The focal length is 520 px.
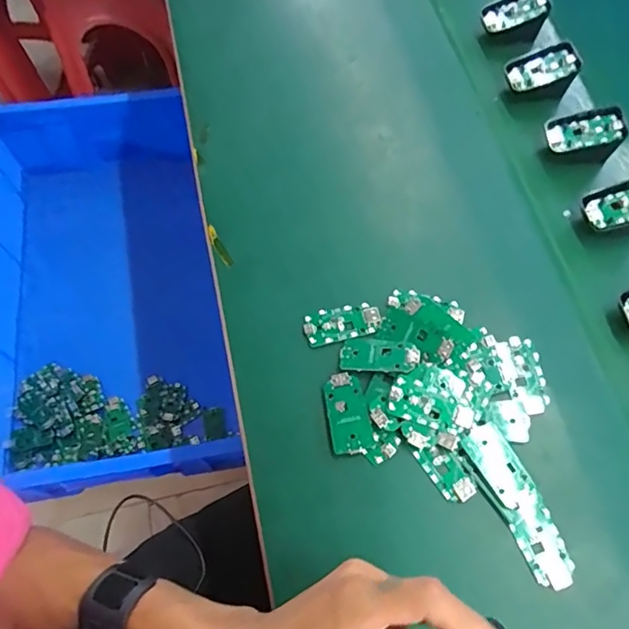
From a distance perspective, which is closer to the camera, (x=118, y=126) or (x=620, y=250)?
(x=620, y=250)

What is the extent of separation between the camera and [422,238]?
48.1 centimetres

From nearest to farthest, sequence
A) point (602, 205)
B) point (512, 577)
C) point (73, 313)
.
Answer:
point (512, 577), point (602, 205), point (73, 313)

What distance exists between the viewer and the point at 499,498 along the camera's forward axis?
0.37 meters

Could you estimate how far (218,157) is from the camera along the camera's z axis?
21.62 inches

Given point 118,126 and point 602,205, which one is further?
point 118,126

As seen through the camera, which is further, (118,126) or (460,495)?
(118,126)

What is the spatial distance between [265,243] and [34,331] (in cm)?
59.5

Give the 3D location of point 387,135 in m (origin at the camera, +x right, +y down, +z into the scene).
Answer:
(0.075, -0.179, 0.542)

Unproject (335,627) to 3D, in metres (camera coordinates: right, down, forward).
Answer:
(0.011, 0.154, 0.244)

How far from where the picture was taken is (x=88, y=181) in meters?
1.04

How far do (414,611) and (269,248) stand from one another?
1.145 feet

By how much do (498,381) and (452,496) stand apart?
99 millimetres

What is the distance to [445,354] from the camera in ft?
1.38

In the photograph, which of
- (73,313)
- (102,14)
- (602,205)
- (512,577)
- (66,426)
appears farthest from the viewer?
(102,14)

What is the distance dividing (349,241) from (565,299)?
0.20 meters

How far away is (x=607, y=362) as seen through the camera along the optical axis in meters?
0.44

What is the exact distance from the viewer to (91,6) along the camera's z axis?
1.14 meters

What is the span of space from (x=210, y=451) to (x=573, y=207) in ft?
1.63

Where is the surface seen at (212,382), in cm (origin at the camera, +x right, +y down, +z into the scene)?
(-19.1, 13.1, 98.0)

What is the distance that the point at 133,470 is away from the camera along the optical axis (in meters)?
0.64

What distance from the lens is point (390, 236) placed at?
19.11 inches

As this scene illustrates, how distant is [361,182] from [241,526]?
15.39 inches
